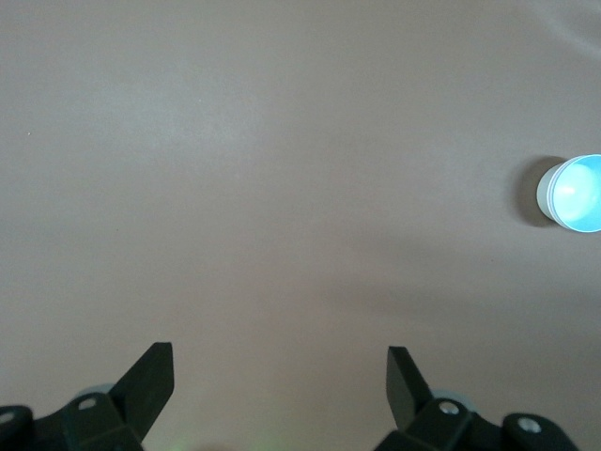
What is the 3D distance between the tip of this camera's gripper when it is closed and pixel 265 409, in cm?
57.3

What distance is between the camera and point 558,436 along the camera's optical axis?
0.095 m

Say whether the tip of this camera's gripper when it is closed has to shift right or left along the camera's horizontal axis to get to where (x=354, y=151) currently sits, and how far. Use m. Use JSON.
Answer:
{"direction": "right", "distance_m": 0.095}

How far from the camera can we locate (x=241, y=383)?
659 millimetres

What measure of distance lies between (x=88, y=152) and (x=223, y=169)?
22.7cm

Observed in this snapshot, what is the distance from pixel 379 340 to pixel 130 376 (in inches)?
22.83

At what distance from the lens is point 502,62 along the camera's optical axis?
0.586 metres

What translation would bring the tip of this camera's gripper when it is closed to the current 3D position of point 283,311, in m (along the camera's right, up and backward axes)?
(-0.025, -0.082, -0.476)

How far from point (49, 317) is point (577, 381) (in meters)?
0.961

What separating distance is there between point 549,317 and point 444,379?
217 millimetres

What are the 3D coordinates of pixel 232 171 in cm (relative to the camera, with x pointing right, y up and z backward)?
(-11.8, 9.7, -60.7)

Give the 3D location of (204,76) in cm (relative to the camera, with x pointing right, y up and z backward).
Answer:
(-16.0, 24.7, -58.6)

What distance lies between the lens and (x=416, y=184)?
2.008ft

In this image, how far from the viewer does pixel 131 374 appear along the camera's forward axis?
0.411 feet

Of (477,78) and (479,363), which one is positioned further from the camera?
(479,363)

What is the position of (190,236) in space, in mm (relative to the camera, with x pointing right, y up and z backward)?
(-193, -12, -621)

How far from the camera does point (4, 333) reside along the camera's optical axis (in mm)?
642

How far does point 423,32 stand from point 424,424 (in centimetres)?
62.4

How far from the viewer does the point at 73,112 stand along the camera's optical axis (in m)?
0.591

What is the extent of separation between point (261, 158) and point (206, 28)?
8.71 inches

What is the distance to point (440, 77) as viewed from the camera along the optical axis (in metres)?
0.588

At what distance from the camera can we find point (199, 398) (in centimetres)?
66.3

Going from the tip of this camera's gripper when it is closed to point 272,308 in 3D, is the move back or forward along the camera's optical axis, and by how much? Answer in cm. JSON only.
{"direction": "forward", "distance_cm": 47.6}

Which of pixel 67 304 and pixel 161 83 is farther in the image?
pixel 67 304
